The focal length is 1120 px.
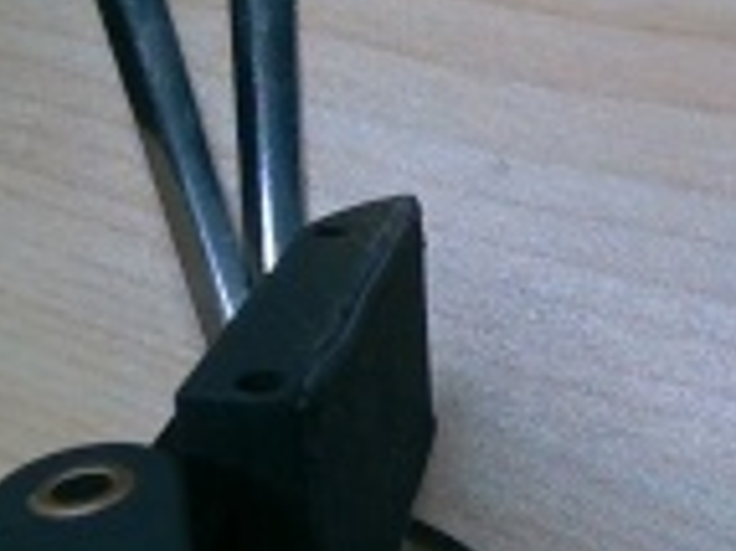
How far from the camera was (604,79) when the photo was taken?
125mm

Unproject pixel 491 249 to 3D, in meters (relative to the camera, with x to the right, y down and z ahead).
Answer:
(0.013, -0.003, 0.117)

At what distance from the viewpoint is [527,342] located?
111 mm

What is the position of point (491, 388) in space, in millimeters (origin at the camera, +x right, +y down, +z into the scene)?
(12, 11, 109)

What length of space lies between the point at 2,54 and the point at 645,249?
0.257 ft

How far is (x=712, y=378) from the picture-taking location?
0.10 metres

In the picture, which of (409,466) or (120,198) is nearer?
(409,466)

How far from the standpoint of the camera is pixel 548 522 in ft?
0.34

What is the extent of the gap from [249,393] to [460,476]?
0.138 ft

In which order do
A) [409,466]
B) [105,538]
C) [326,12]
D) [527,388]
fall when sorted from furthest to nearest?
[326,12]
[527,388]
[409,466]
[105,538]

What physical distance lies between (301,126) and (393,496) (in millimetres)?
56

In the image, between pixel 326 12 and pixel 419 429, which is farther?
pixel 326 12

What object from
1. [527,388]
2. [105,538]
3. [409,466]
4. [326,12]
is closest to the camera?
[105,538]

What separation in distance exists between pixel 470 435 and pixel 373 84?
0.04 meters

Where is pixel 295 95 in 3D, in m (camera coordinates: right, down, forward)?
(-0.007, -0.020, 0.131)

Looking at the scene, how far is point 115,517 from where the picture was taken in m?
0.07

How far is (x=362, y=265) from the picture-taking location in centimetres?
8.4

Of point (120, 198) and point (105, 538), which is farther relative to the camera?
point (120, 198)

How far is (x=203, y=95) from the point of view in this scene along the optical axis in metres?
0.13

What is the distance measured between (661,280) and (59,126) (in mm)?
69

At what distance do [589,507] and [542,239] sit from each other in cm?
2.9

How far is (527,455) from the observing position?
0.10 metres

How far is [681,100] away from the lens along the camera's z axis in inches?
4.79
